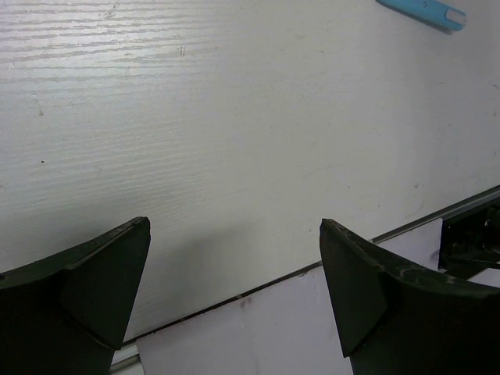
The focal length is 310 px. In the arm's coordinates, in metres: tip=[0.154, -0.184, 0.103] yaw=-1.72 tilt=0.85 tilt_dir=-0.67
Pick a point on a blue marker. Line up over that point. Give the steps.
Blue marker: pixel (448, 17)
Spot straight below the gripper: (177, 194)
Error right in the image ≈ 0.285 m
Error up in the image ≈ 0.163 m
Image right, in the arm's axes = (cos(yaw), sin(yaw)) = (cos(-1.72), sin(-1.72)) = (-0.149, -0.989)
Image up, in the arm's axes = (-sin(yaw), cos(yaw)) = (0.989, -0.149)
Move = error right × image right + error up × image up = 0.285 × (-0.149, -0.989) + 0.163 × (0.989, -0.149) = (0.119, -0.306) m
New position = tip + move = (0.154, -0.184) + (0.119, -0.306) = (0.273, -0.490) m
Distance to move = √(0.119² + (-0.306)²) = 0.328 m
Lined up before the move (within 0.02 m)? 0.328 ≥ 0.02, so no
